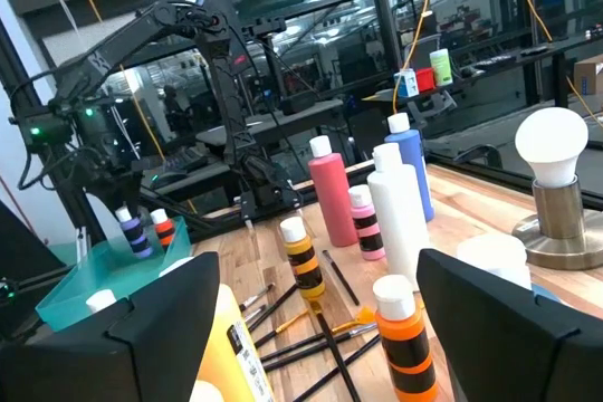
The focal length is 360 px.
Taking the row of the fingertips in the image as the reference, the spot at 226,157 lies above it.
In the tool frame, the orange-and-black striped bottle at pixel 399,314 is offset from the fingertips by 6.3 centimetres right, 10.4 centimetres down and 10.9 centimetres forward.
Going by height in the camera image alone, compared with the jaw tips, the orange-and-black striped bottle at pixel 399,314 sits lower.
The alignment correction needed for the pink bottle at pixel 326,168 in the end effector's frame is 3.7 centimetres right and 7.9 centimetres down.
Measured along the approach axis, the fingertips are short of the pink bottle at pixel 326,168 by 40.0 centimetres.
